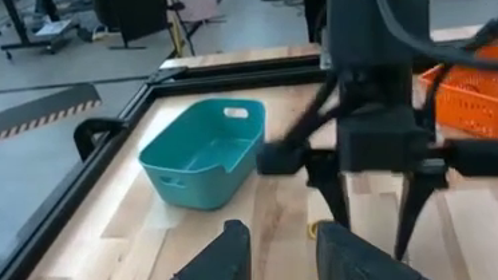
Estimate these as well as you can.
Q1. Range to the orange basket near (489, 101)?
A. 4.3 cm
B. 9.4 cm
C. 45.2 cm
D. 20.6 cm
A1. C

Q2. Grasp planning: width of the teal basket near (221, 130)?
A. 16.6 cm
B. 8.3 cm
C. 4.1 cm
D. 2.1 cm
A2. A

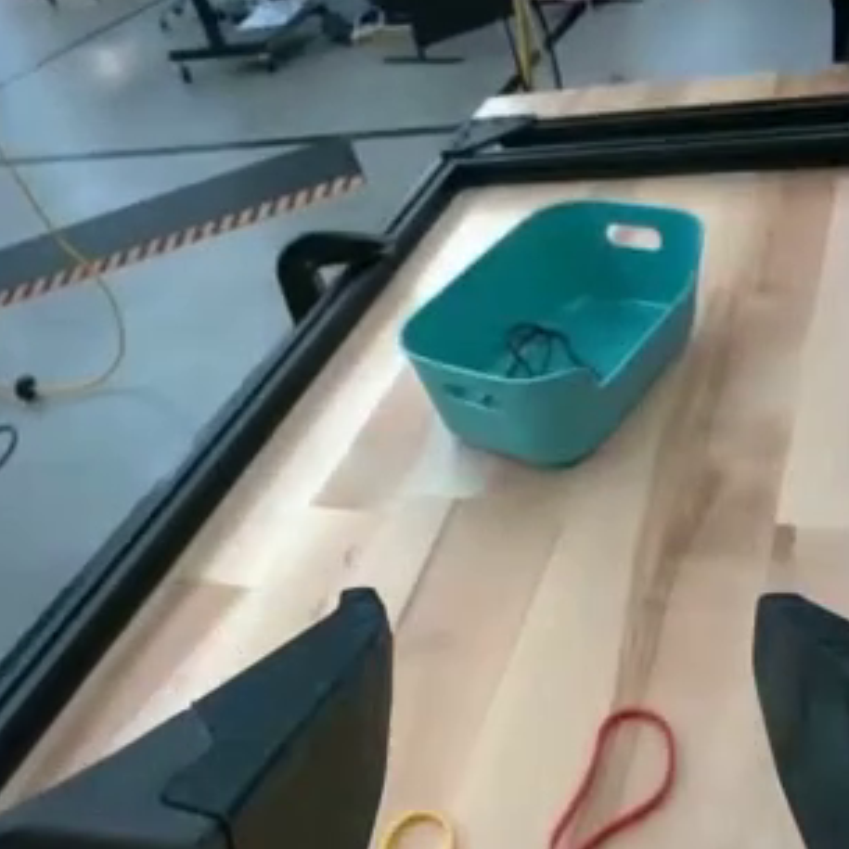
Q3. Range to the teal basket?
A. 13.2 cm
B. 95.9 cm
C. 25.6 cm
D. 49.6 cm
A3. D

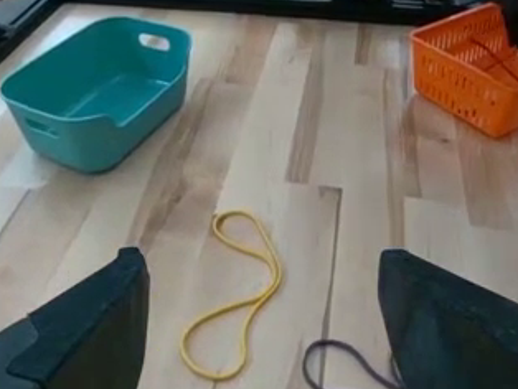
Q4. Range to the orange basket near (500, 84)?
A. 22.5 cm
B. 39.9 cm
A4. B

